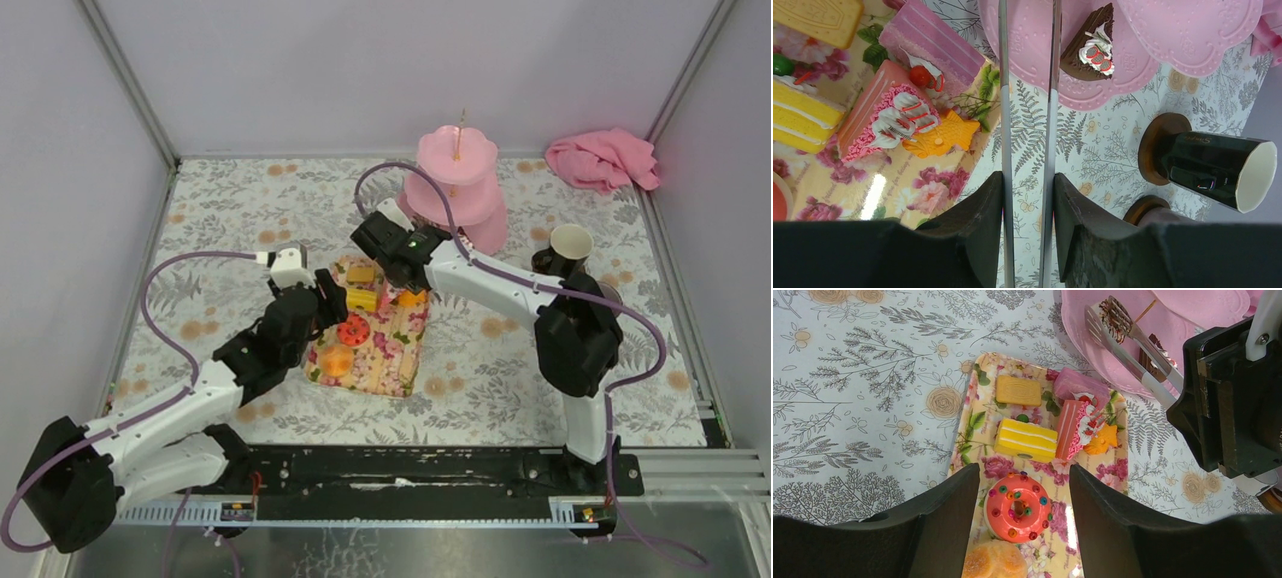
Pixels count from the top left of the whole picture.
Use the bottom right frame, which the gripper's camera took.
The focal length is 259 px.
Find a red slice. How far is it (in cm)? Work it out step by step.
Pixel: (1071, 425)
Opposite edges: (1057, 458), (1075, 400)
Size in the image = sqrt((1075 - 1057)^2 + (458 - 400)^2) = 61 px
Actual size ≈ 7.0 cm
Distance = focal length * actual size / size in the image = 259 * 7.0 / 61 = 29.7 cm
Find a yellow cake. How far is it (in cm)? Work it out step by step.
Pixel: (1026, 440)
Opposite edges: (997, 434), (1056, 447)
Size in the image = sqrt((1056 - 997)^2 + (447 - 434)^2) = 60 px
Actual size ≈ 6.6 cm
Distance = focal length * actual size / size in the image = 259 * 6.6 / 60 = 28.5 cm
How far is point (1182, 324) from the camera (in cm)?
45.9
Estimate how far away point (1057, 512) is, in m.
0.292
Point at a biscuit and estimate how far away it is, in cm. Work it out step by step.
Pixel: (1019, 390)
Opposite edges: (995, 388), (1041, 394)
Size in the image = sqrt((1041 - 995)^2 + (394 - 388)^2) = 46 px
Actual size ≈ 5.7 cm
Distance = focal length * actual size / size in the image = 259 * 5.7 / 46 = 32.1 cm
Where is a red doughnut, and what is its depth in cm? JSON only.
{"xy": [1017, 508], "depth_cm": 25.5}
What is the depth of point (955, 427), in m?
0.289
